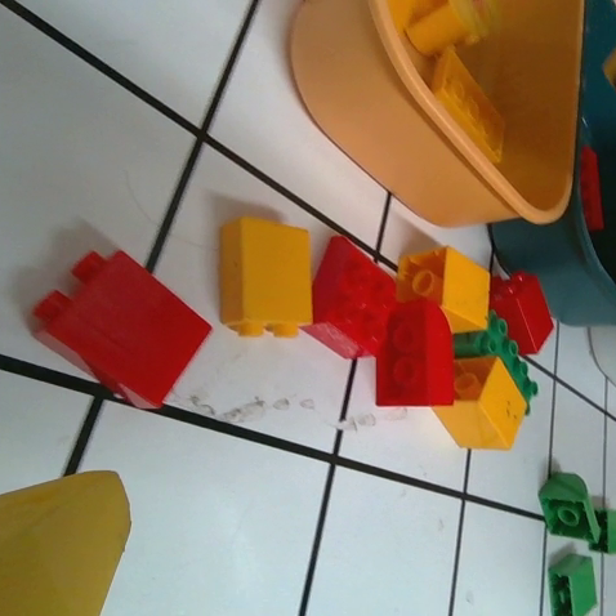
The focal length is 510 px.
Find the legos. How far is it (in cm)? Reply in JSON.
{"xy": [414, 355], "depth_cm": 23.0}
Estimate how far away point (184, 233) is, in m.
0.18
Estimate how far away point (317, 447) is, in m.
0.21
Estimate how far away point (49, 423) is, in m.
0.14
